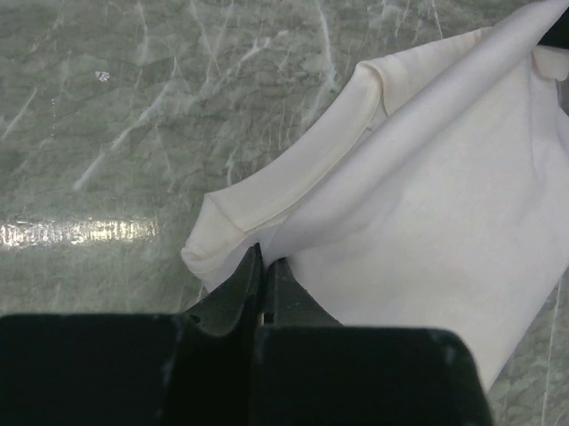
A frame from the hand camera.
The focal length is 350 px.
1. The spot at [545, 140] closer than the spot at [144, 149]? Format: JSON
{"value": false}
2. Which one is deeper in the image, the spot at [567, 322] or the spot at [221, 43]? Format: JSON
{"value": "spot at [567, 322]"}
3. Tell me the distance from the viewpoint to the spot at [39, 15]. Use inches. Format: JSON
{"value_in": 7.5}
4. From this vantage point, how far off is the spot at [340, 321]? Use inches. Format: JSON
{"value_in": 8.0}
